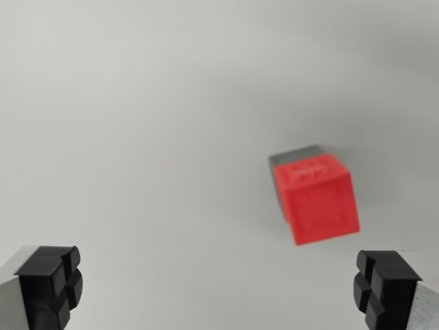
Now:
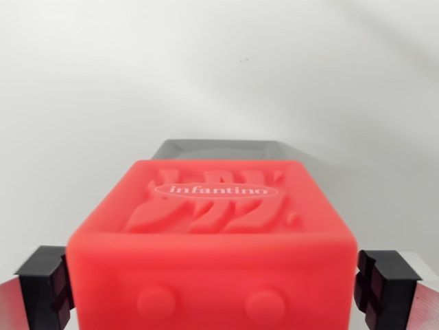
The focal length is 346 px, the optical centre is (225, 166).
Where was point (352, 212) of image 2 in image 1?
[358, 166]
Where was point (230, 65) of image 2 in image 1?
[289, 119]
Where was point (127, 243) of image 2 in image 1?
[295, 185]
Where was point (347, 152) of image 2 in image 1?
[348, 141]
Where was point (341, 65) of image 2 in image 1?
[335, 107]
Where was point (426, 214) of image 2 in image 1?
[392, 158]
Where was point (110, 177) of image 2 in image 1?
[248, 178]
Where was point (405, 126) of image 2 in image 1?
[370, 123]
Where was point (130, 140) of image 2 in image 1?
[254, 160]
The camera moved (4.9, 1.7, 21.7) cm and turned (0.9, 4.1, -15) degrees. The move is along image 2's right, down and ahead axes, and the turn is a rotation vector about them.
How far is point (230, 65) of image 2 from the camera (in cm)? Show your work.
Same point in image 1: (289, 119)
Lens distortion: small
With the camera's turn undone = (289, 119) rotated by (-0.9, -4.1, 15) degrees = (273, 140)
Disparity in y = 140 - 65 = 75 px
Pixels from centre = 140 - 166 = -26 px
Depth = (focal length * move down - pixels from centre * move ahead) / disparity = (346 * 1.7 - (-26) * 21.7) / 75 = (588.2 - (-564.2)) / 75 = 1152.4 / 75 = 15.4 cm
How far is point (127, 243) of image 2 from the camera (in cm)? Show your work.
Same point in image 1: (295, 185)
Lens distortion: small
With the camera's turn undone = (295, 185) rotated by (-0.9, -4.1, 15) degrees = (262, 204)
Disparity in x = 262 - 127 = 135 px
Pixels from centre = 262 - 225 = 37 px
Depth = (focal length * move right - pixels from centre * move ahead) / disparity = (346 * 4.9 - 37 * 21.7) / 135 = (1695.4 - 802.9) / 135 = 892.5 / 135 = 6.6 cm
